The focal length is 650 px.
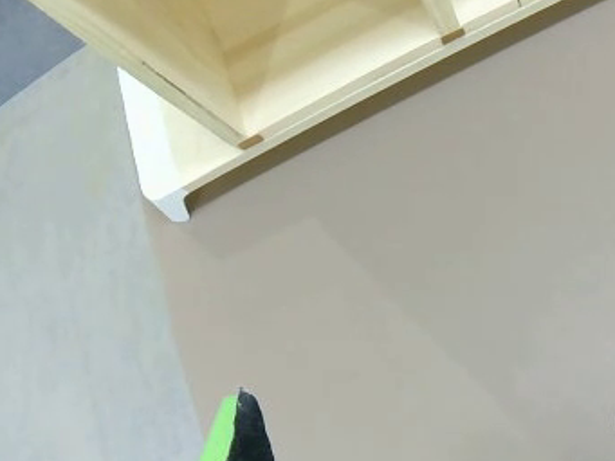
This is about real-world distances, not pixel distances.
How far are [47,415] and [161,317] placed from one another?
47.2 cm

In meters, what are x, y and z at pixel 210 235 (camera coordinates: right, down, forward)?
(-0.093, 0.005, 0.622)

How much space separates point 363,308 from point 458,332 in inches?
3.30

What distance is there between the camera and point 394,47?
51.2cm

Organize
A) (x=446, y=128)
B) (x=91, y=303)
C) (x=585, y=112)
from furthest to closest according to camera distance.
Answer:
(x=91, y=303)
(x=446, y=128)
(x=585, y=112)

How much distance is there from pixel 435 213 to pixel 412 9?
17.2 centimetres

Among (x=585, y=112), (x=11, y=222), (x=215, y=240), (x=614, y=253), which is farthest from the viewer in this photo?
(x=11, y=222)

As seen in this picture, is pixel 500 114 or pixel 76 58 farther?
pixel 76 58

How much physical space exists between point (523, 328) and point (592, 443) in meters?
0.11

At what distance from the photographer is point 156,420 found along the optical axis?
152.6 centimetres

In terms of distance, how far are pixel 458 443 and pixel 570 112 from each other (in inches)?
11.37

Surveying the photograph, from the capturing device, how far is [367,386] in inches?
20.86

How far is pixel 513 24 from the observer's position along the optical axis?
21.64 inches

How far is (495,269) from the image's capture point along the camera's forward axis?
509 millimetres

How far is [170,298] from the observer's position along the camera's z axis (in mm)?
623

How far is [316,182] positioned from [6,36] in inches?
78.09

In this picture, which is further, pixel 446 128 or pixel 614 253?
pixel 446 128

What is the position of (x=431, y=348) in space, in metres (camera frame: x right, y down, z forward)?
(0.099, 0.096, 0.515)

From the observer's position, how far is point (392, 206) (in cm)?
55.7

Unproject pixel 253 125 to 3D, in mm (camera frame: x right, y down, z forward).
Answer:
(-47, -89, 548)

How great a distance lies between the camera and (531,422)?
470mm

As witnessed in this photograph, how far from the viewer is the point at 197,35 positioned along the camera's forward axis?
541mm
